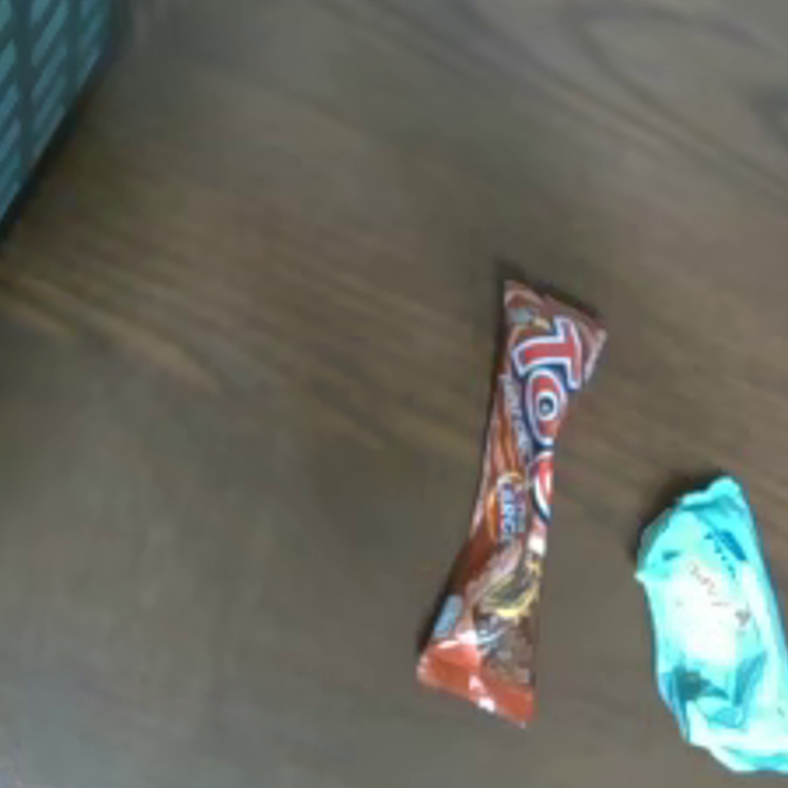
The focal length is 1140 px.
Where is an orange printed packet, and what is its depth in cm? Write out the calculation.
Pixel: (474, 663)
Opposite edges: (473, 698), (564, 306)
Size in the image = √((564 − 473)² + (698 − 306)²) = 402 px
Real size ≈ 16.7 cm
Distance = focal length × real size ÷ size in the image = 1140 × 16.7 ÷ 402 = 47.4 cm
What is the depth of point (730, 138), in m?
0.587
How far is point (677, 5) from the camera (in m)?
0.605
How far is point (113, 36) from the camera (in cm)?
51.0
